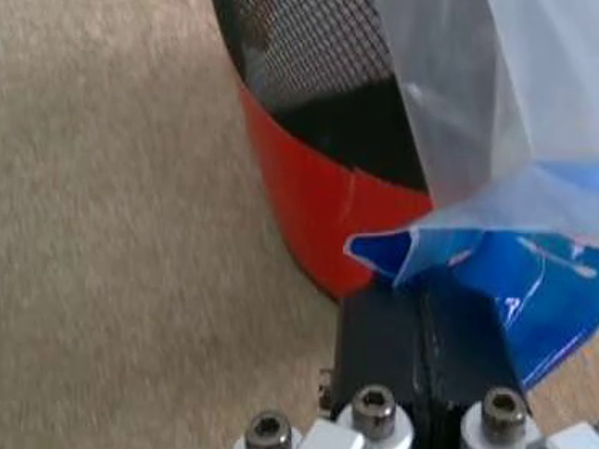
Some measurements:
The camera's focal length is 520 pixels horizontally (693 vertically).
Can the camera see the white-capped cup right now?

No

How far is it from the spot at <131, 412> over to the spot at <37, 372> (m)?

The estimated distance from the spot at <37, 372> to the spot at <131, 412> is 0.065 m.

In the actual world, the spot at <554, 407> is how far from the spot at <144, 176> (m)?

The estimated distance from the spot at <144, 176> to the spot at <554, 407> is 0.315 m.

